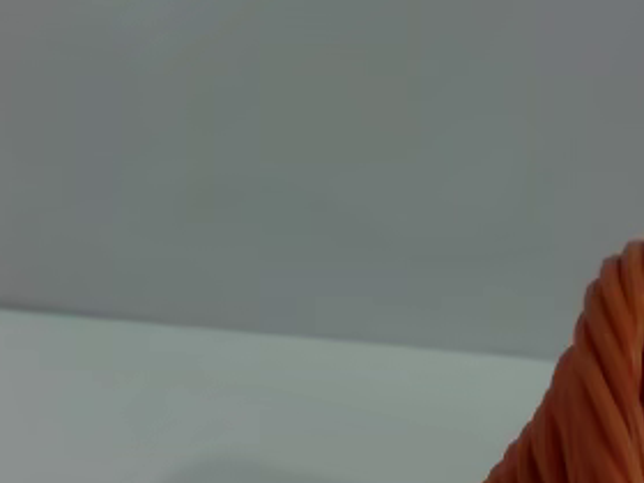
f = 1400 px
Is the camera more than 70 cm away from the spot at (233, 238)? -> nope
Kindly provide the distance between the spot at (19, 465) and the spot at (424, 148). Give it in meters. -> 0.134 m
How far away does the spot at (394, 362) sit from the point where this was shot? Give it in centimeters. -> 44.1 cm
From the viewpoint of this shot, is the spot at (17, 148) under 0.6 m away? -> yep
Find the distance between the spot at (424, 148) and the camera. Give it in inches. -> 14.7 in
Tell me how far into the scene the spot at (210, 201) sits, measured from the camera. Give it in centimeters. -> 37.1 cm
